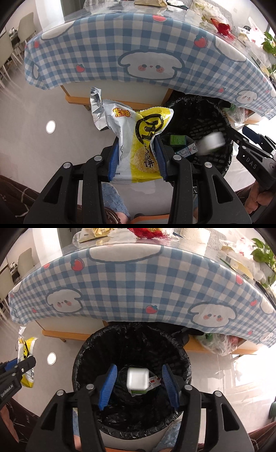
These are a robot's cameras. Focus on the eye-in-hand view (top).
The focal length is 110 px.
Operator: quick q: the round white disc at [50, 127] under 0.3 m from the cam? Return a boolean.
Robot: false
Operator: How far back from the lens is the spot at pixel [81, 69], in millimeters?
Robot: 206 mm
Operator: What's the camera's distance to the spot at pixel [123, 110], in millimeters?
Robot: 113 mm
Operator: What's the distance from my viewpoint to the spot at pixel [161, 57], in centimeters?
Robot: 17.0 cm
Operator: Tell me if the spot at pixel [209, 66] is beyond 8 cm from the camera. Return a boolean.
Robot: true
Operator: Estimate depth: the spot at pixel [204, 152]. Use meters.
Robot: 0.346 m
